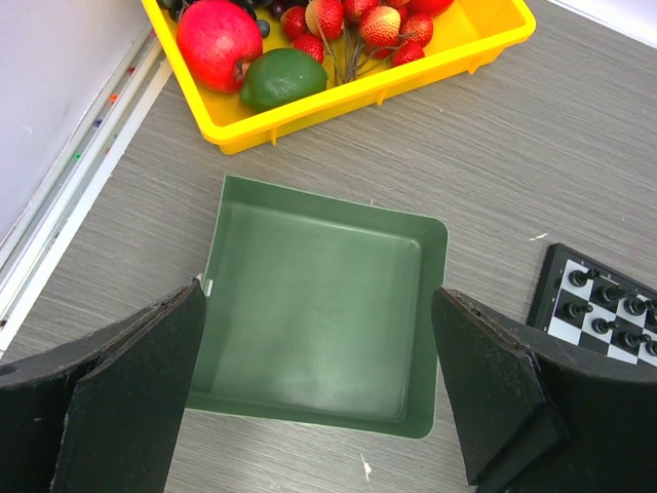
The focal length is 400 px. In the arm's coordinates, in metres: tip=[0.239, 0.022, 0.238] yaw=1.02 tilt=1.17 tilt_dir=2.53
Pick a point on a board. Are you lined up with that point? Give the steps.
Board: at (628, 341)
Spot straight below the gripper: (286, 339)
Gap right in the image ≈ 0.330 m
Gap up in the image ≈ -0.003 m
Image right, in the arm's axes = (cos(yaw), sin(yaw)) = (cos(1.02), sin(1.02)) = (0.523, 0.852)
Image up, in the arm's axes = (-sin(yaw), cos(yaw)) = (-0.852, 0.523)
Move = gap right × image right + gap up × image up = 0.330 × (0.523, 0.852) + (-0.003) × (-0.852, 0.523) = (0.175, 0.280) m
New position = tip + move = (0.239, 0.022) + (0.175, 0.280) = (0.414, 0.302) m
Length of the move = √(0.175² + 0.280²) = 0.330 m
Lined up (within 0.02 m)? 0.330 ≥ 0.02, so no
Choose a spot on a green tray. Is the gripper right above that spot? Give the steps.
Green tray: at (320, 285)
Spot straight below the gripper: (286, 339)
Gap right in the image ≈ 0.030 m
Gap up in the image ≈ 0.050 m
Image right, in the arm's axes = (cos(yaw), sin(yaw)) = (cos(1.02), sin(1.02)) = (0.523, 0.852)
Image up, in the arm's axes = (-sin(yaw), cos(yaw)) = (-0.852, 0.523)
Move = gap right × image right + gap up × image up = 0.030 × (0.523, 0.852) + 0.050 × (-0.852, 0.523) = (-0.027, 0.052) m
New position = tip + move = (0.239, 0.022) + (-0.027, 0.052) = (0.212, 0.074) m
Length of the move = √((-0.027)² + 0.052²) = 0.059 m
Lined up (within 0.02 m)? 0.059 ≥ 0.02, so no
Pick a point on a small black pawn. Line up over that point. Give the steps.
Small black pawn: at (601, 326)
Spot straight below the gripper: (286, 339)
Gap right in the image ≈ 0.302 m
Gap up in the image ≈ 0.012 m
Image right, in the arm's axes = (cos(yaw), sin(yaw)) = (cos(1.02), sin(1.02)) = (0.523, 0.852)
Image up, in the arm's axes = (-sin(yaw), cos(yaw)) = (-0.852, 0.523)
Move = gap right × image right + gap up × image up = 0.302 × (0.523, 0.852) + 0.012 × (-0.852, 0.523) = (0.148, 0.264) m
New position = tip + move = (0.239, 0.022) + (0.148, 0.264) = (0.387, 0.286) m
Length of the move = √(0.148² + 0.264²) = 0.303 m
Lined up before moving (within 0.02 m)? 0.303 ≥ 0.02, so no
